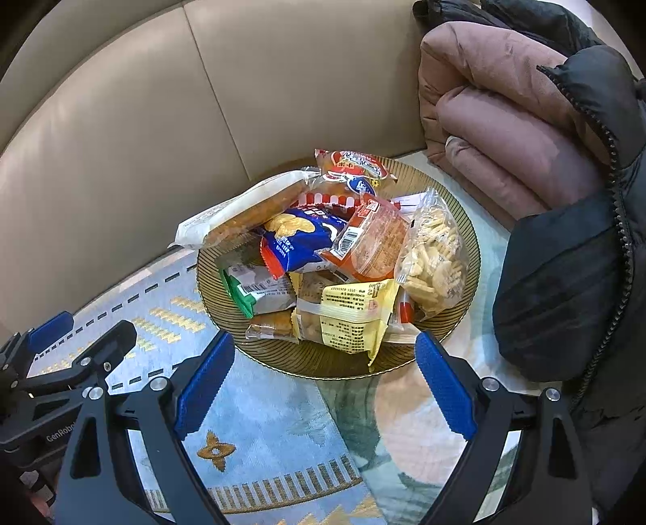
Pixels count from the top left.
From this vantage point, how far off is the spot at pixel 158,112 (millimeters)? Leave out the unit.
197
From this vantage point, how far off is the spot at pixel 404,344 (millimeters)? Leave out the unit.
183
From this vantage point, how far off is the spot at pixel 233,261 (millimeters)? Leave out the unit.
226
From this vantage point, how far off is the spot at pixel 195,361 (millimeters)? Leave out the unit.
80
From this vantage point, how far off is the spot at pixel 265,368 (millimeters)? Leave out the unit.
220
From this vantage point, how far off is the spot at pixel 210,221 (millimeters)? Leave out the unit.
163
